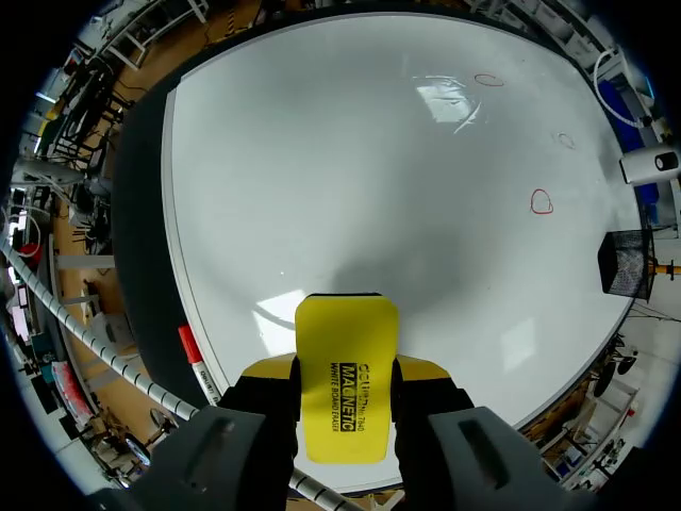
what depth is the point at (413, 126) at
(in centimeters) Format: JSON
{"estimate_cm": 16.1}

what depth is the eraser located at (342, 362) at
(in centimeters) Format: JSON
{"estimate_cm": 9.3}

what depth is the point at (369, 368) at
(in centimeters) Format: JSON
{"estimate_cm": 9.3}

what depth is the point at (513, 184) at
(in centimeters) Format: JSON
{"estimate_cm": 15.9}

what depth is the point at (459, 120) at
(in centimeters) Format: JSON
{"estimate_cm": 16.0}

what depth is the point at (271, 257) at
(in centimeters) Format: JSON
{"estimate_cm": 16.4}

